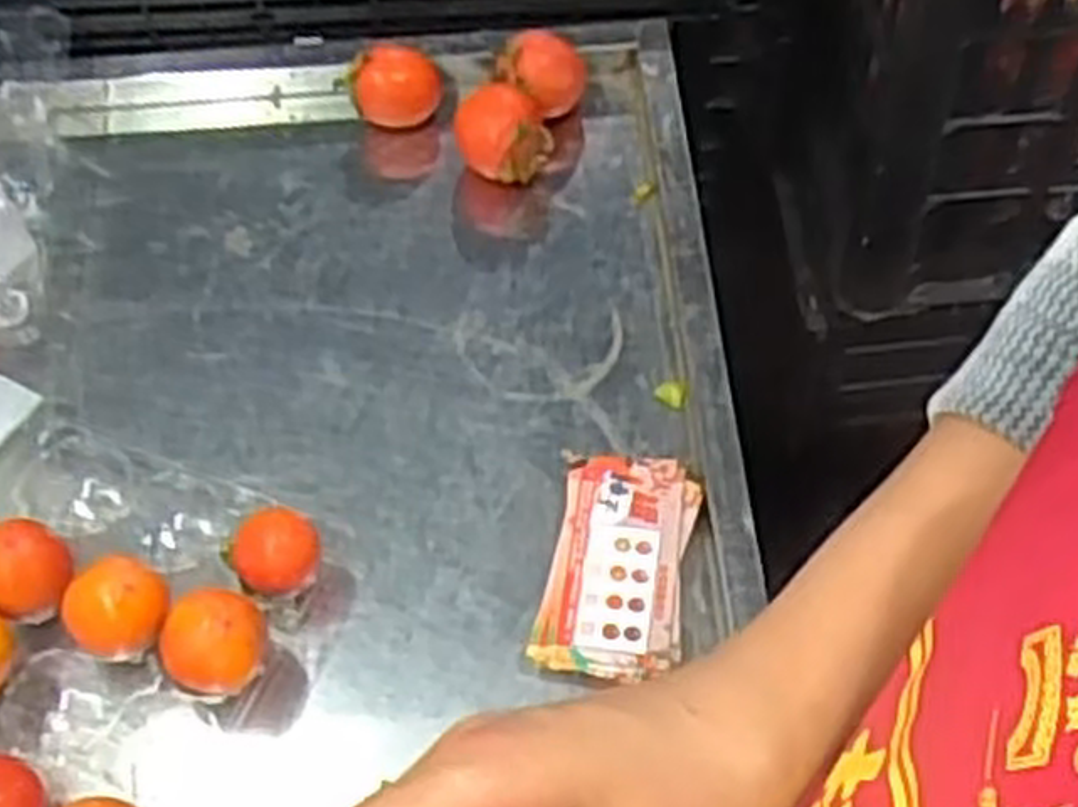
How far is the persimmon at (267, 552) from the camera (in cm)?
59.5
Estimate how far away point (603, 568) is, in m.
0.587
